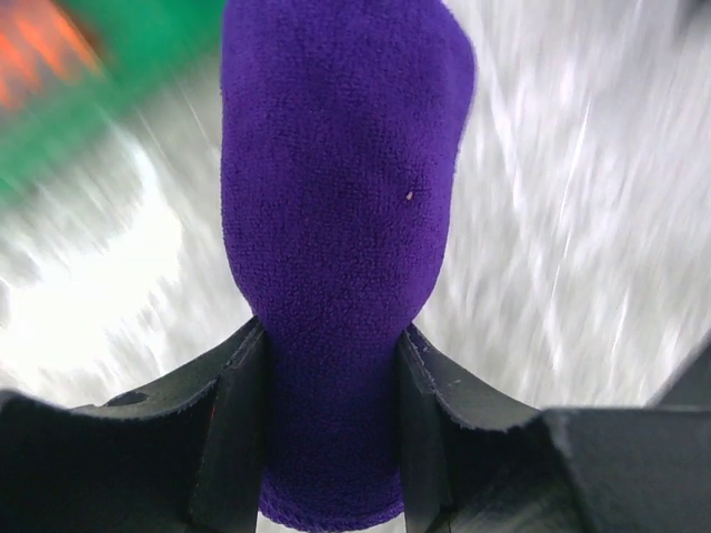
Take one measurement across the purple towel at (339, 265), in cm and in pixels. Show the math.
Physical span ≈ 5.9 cm
Opposite edges: (231, 265), (440, 265)
Apparent span = 440 - 231 = 209 px
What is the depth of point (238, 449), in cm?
8.6
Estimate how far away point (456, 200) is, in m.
0.322
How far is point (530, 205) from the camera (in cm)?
34.2
